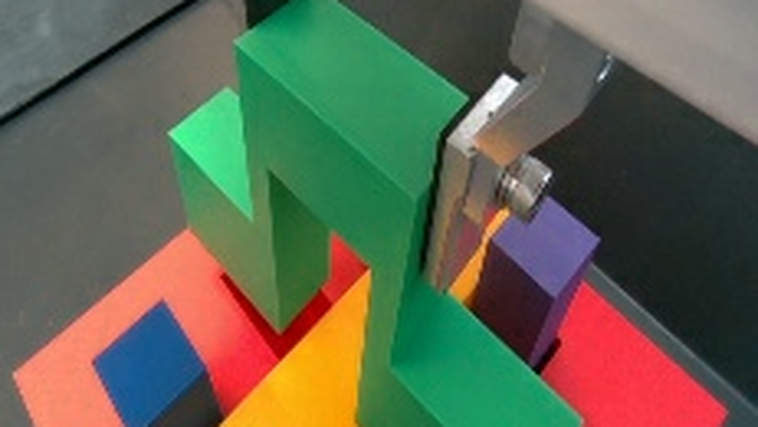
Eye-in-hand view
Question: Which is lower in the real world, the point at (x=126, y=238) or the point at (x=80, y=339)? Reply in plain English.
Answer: The one that's lower is the point at (x=126, y=238).

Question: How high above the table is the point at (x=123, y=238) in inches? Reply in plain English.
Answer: Relative to the table, the height of the point at (x=123, y=238) is 0.0 in.

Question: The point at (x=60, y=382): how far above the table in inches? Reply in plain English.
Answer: Relative to the table, the height of the point at (x=60, y=382) is 2.1 in.

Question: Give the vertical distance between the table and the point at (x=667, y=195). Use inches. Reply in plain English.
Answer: Measured up from the table, the point at (x=667, y=195) is at 2.1 in.

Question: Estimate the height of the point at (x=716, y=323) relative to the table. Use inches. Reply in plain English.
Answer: The point at (x=716, y=323) is 0.8 in above the table.

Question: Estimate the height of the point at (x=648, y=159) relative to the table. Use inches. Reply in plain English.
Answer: Relative to the table, the height of the point at (x=648, y=159) is 2.3 in.

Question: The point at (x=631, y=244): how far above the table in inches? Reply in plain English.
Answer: Measured up from the table, the point at (x=631, y=244) is at 0.9 in.

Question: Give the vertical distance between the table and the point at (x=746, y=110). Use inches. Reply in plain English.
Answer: Relative to the table, the height of the point at (x=746, y=110) is 8.7 in.

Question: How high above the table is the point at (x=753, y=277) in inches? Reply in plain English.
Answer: Relative to the table, the height of the point at (x=753, y=277) is 1.8 in.

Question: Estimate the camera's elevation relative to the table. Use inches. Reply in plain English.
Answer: The camera is 10.4 in above the table.

